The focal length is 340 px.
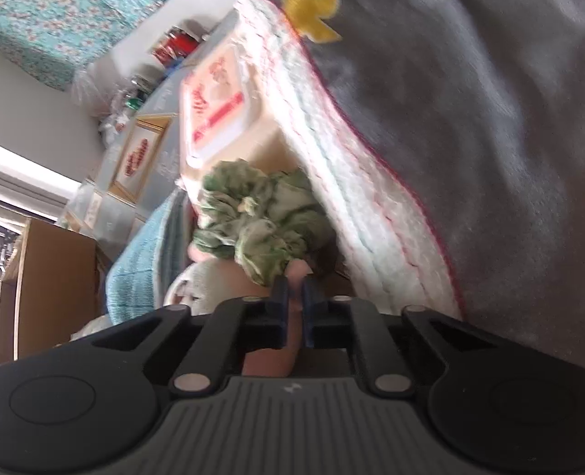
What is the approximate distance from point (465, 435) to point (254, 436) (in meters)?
0.036

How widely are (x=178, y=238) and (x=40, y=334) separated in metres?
0.266

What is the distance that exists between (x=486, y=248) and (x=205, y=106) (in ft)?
0.810

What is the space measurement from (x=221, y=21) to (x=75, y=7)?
796mm

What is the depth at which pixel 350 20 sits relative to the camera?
0.615ft

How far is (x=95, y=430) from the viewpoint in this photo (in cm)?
4.6

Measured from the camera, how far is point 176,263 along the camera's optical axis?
10.20 inches

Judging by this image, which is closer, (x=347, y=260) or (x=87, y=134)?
(x=347, y=260)

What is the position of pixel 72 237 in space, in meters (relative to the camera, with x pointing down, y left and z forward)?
(0.009, 0.326, 0.437)

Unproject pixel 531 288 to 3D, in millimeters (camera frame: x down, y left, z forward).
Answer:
(22, -91, 108)

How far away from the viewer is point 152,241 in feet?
0.893

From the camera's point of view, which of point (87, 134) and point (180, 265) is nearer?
point (180, 265)

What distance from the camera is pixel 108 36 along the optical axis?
1360 millimetres

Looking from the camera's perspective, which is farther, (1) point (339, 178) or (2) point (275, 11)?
(2) point (275, 11)

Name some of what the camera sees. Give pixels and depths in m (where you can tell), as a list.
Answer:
- plush [294,271]
- scrunchie [256,221]: 0.151 m

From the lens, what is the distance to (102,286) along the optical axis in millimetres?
423

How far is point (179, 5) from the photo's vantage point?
1.366 m

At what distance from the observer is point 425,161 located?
0.471ft
